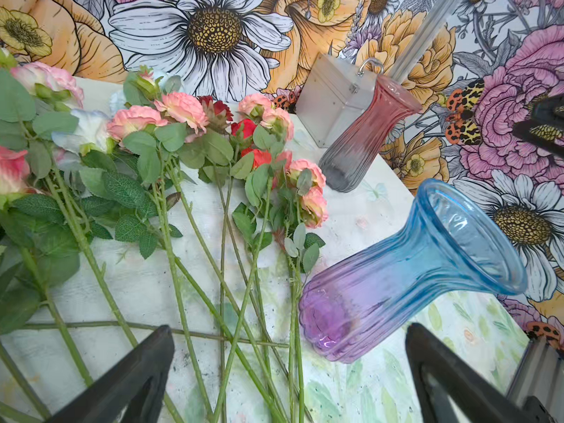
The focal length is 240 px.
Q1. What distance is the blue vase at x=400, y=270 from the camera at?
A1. 20.5 centimeters

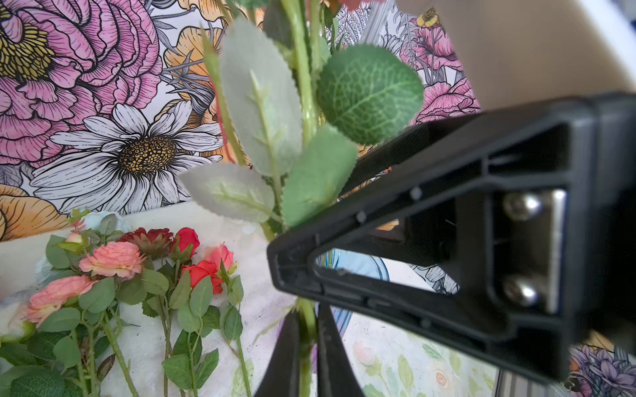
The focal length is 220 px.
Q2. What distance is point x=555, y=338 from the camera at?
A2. 6.3 centimeters

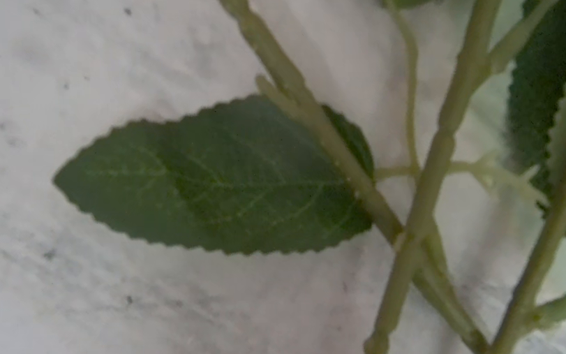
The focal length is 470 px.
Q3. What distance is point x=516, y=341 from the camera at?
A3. 9.6 centimeters

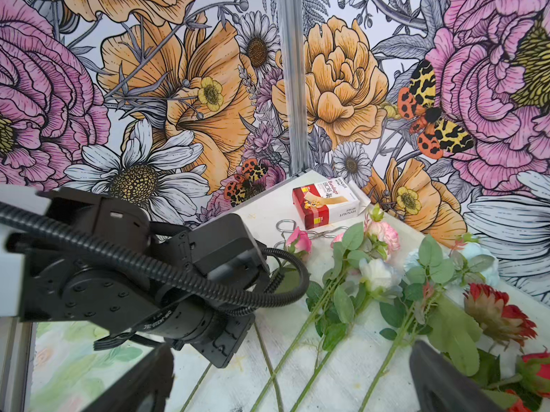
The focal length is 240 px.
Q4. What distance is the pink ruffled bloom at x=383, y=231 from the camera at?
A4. 41.3 centimeters

